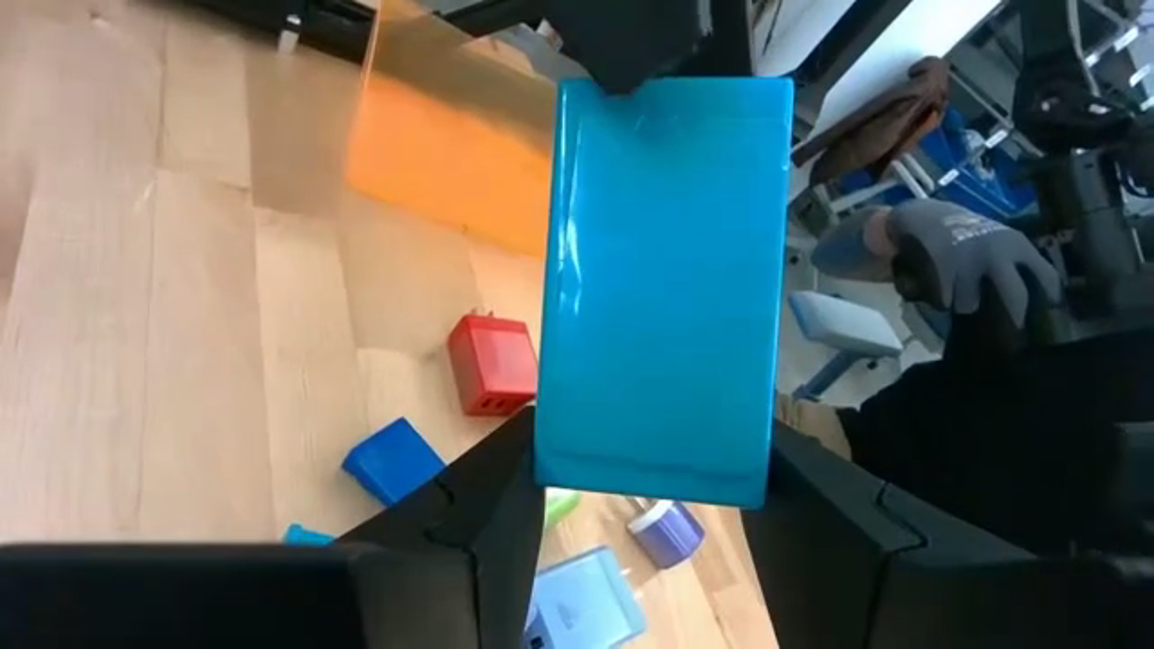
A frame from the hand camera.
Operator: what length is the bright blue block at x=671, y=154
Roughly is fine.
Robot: 61 millimeters
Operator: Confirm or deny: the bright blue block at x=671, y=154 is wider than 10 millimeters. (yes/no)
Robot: yes
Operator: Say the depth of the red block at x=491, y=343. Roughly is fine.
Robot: 346 millimeters
